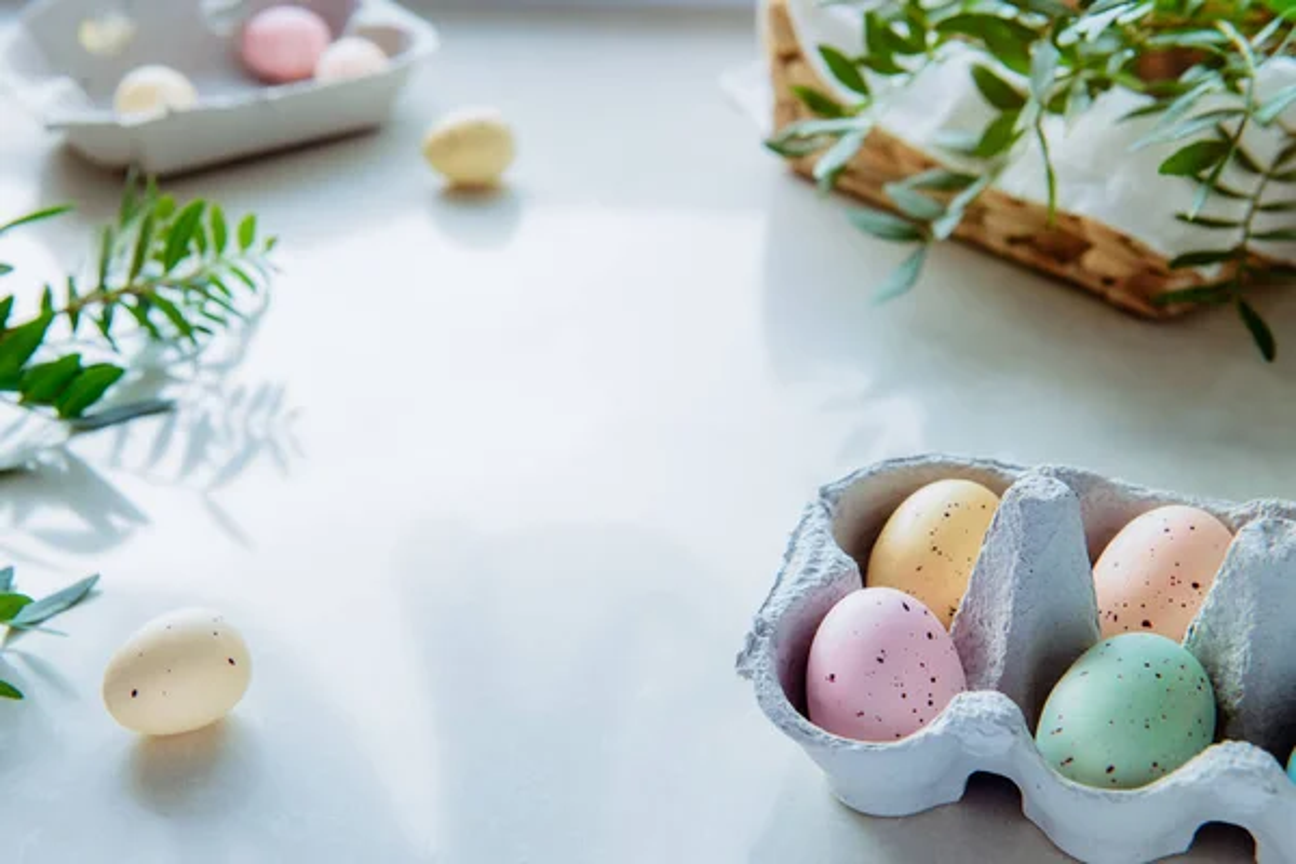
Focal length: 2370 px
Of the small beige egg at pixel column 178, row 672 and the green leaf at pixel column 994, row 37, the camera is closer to the small beige egg.
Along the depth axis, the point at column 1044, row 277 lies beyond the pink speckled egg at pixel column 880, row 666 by 238 mm.
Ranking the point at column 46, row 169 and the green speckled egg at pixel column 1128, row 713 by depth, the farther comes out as the point at column 46, row 169.
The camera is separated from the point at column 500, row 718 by 583 mm.
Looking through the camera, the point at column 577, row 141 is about 901 mm away.
